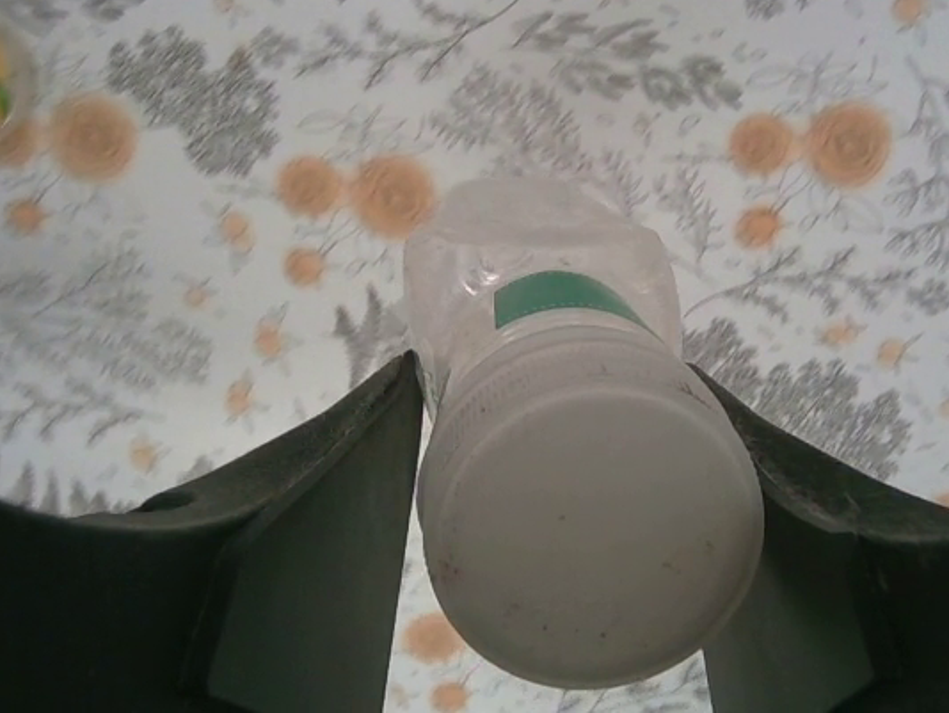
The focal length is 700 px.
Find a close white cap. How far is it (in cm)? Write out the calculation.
Location: (587, 527)
Edges: (435, 582), (735, 432)
Size in the image = √((735 − 435)² + (582 − 432)²) = 335 px
Real size ≈ 4.2 cm
Depth = focal length × real size / size in the image = 700 × 4.2 / 335 = 8.8 cm
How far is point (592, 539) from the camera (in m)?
0.088
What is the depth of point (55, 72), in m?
0.327
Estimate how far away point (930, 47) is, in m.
0.319
